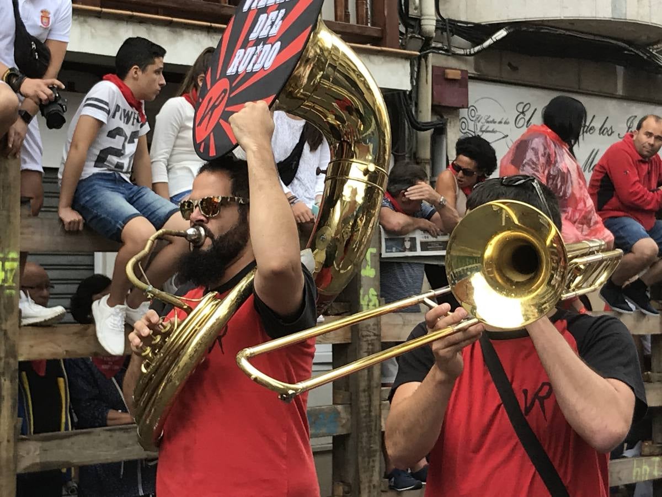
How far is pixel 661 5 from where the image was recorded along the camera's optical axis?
1027 cm

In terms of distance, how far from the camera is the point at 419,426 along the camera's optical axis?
8.04 ft

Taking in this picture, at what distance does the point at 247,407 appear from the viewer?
2.65 metres

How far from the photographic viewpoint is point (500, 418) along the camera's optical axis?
8.07ft

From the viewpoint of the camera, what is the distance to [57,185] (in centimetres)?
777

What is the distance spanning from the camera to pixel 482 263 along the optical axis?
2.44 meters

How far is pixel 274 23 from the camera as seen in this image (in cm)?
283

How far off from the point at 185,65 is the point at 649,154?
3624 mm

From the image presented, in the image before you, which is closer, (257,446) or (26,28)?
(257,446)

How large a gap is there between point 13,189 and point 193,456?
1679mm

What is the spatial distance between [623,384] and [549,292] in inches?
14.4

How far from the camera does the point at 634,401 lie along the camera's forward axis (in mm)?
2463

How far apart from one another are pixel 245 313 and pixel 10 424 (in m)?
1.55

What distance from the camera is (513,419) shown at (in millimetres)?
2430

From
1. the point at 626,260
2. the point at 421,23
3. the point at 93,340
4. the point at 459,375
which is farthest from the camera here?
the point at 421,23

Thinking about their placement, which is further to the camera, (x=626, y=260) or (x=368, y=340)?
(x=626, y=260)

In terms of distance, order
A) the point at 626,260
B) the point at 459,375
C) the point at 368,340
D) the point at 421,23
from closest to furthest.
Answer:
the point at 459,375
the point at 368,340
the point at 626,260
the point at 421,23

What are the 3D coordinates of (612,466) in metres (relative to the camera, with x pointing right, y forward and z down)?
(1.74, 5.75, 1.35)

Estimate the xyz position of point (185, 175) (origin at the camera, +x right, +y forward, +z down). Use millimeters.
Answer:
(-775, 4941, -390)

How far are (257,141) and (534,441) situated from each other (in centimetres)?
109

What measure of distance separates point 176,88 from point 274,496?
5.98 m

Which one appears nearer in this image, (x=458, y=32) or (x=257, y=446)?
(x=257, y=446)

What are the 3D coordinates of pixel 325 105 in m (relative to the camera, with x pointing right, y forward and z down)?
(-0.02, 2.94, -0.45)
